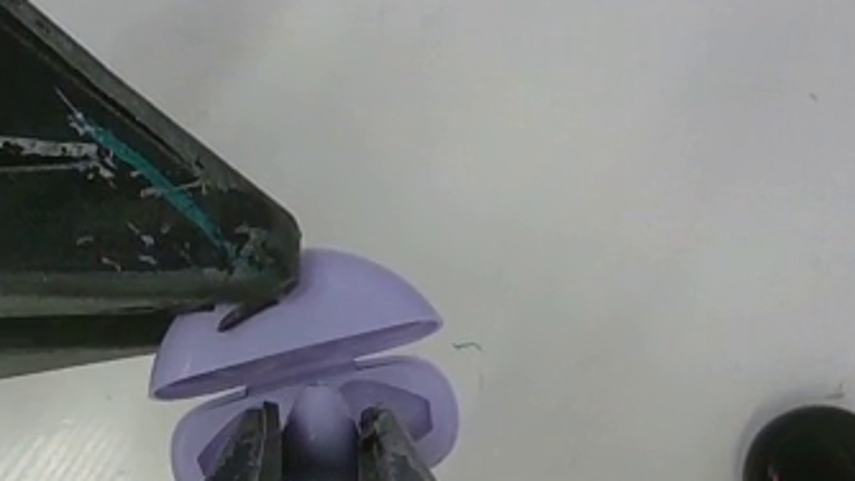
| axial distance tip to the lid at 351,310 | 0.6in |
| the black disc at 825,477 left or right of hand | right |
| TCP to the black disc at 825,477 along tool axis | 2.9in |
